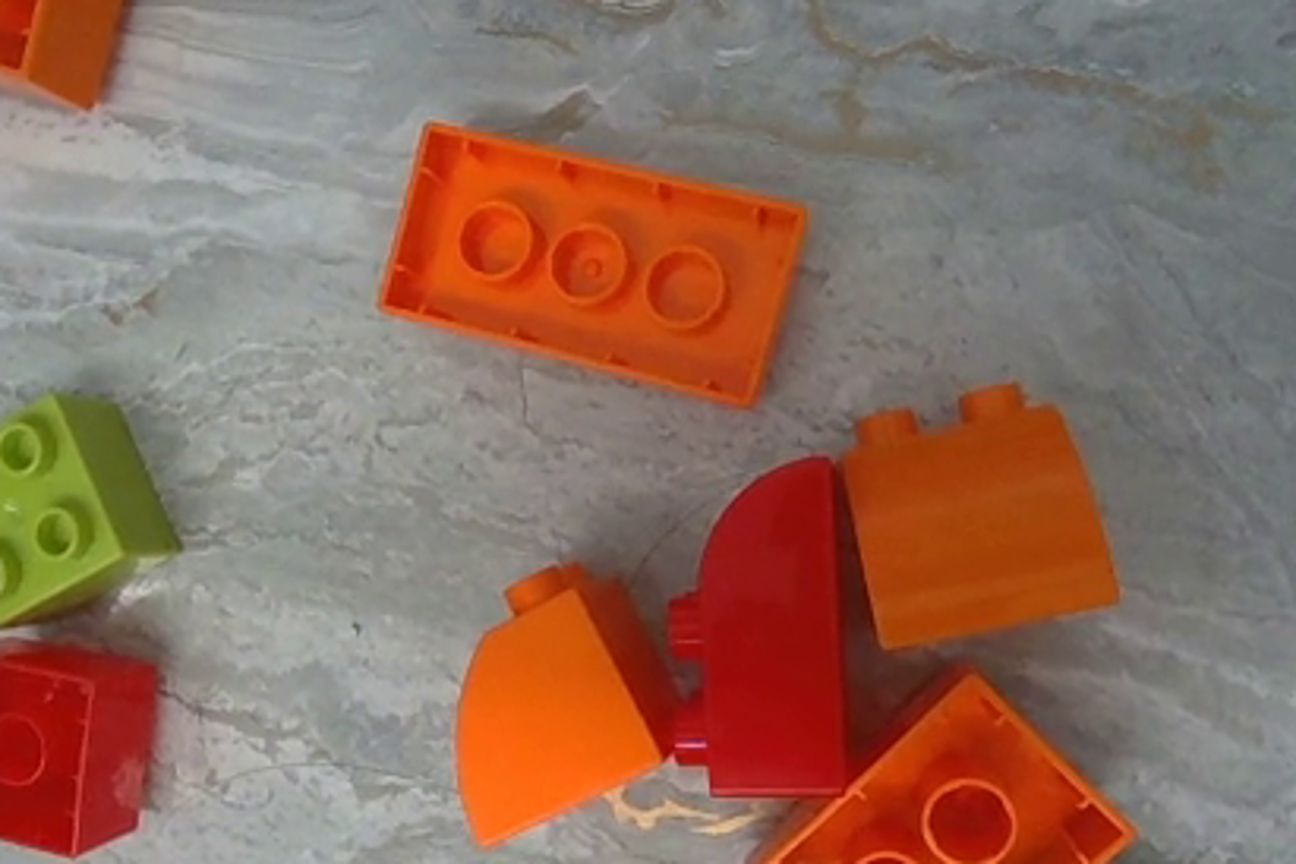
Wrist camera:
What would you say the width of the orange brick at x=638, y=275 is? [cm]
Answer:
3
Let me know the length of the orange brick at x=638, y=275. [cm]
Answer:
6
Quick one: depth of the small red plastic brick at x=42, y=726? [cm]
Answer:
21
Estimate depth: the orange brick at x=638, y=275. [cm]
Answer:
20
